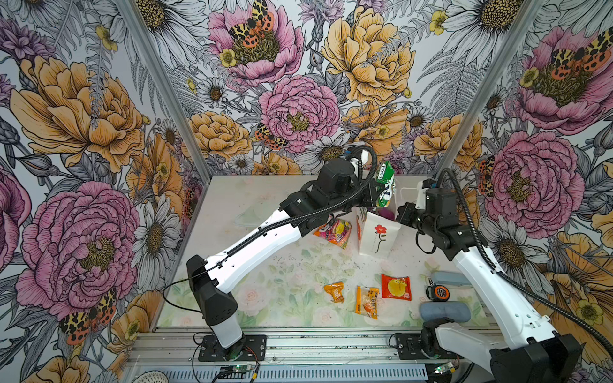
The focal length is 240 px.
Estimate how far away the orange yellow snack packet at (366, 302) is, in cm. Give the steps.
Physical size ~ 7.9 cm
Opposite edges: (354, 302), (378, 303)
Apparent size = sqrt((378 - 354)**2 + (303 - 302)**2) = 24 px
Distance from the camera = focal length * physical size / apparent size = 240 * 7.9 / 24 = 79.0 cm
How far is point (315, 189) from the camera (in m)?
0.511
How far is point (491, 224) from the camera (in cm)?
92.7
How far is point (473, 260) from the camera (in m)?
0.486
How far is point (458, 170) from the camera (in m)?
1.124
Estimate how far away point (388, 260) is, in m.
0.947
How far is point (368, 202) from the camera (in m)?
0.566
